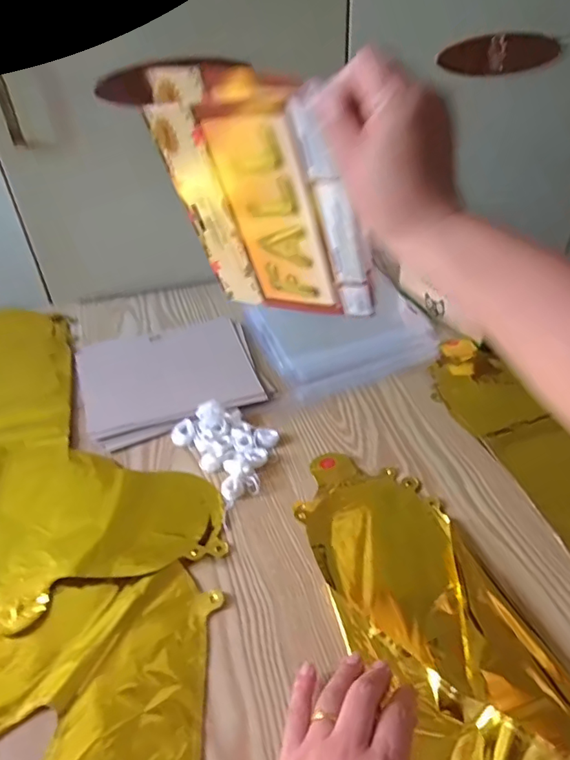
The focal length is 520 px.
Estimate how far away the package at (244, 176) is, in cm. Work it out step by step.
Edges: (205, 65), (308, 310)
Physical span ≈ 21.7 cm
Span in the image = √((308 - 205)² + (310 - 65)²) = 266 px
Depth = focal length × physical span / span in the image = 520 × 21.7 / 266 = 42.4 cm
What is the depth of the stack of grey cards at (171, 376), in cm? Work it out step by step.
Edges: (80, 403), (249, 348)
Physical span ≈ 21.2 cm
Span in the image = √((249 - 80)² + (403 - 348)²) = 178 px
Depth = focal length × physical span / span in the image = 520 × 21.2 / 178 = 61.9 cm
